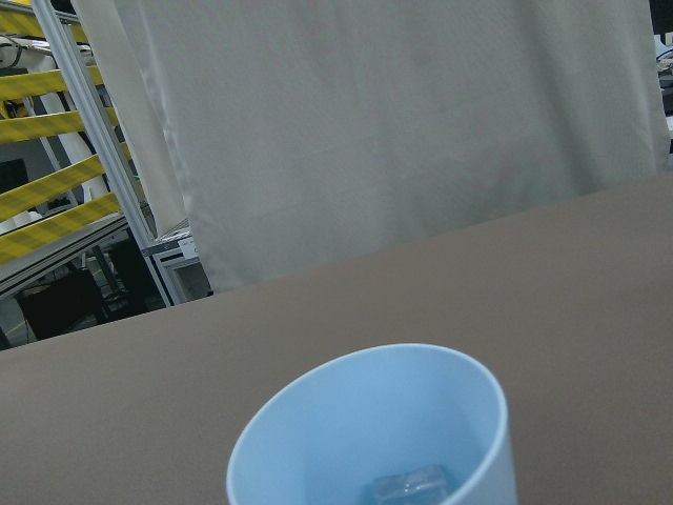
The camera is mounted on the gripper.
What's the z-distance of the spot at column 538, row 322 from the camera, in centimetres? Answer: Around 30.7 cm.
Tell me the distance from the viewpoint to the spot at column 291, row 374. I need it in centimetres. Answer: That's 34.3 cm.
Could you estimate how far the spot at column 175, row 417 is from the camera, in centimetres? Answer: About 33.7 cm.
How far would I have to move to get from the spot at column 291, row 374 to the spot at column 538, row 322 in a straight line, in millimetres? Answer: That's roughly 168 mm.
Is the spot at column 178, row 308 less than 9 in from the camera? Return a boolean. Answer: false
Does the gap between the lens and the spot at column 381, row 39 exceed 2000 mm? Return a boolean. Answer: false
